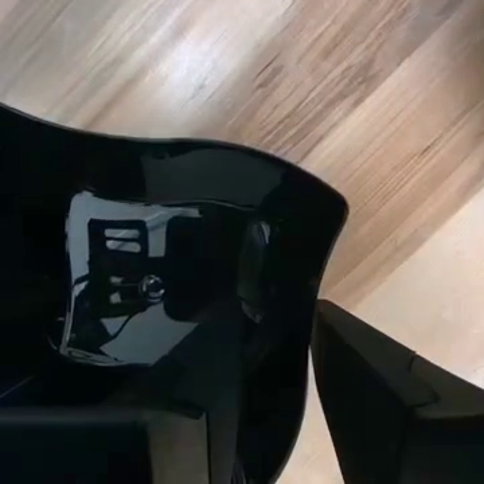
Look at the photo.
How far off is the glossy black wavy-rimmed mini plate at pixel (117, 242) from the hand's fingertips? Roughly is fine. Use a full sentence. The separation between the fingertips and the glossy black wavy-rimmed mini plate at pixel (117, 242) measures 51 millimetres.
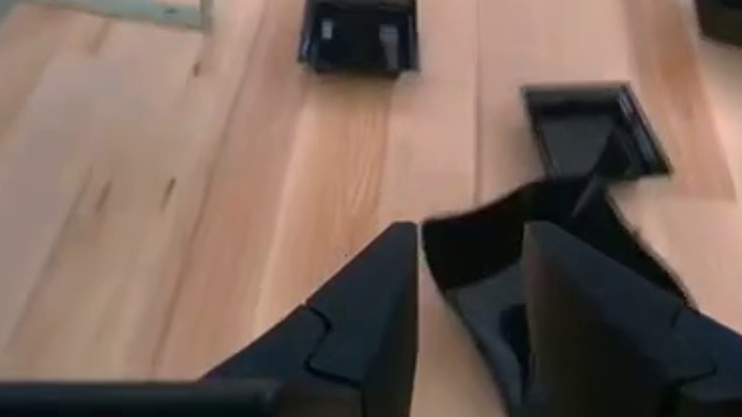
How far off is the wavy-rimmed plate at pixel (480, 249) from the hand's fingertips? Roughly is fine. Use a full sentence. The separation between the fingertips and the wavy-rimmed plate at pixel (480, 249) measures 157 millimetres.
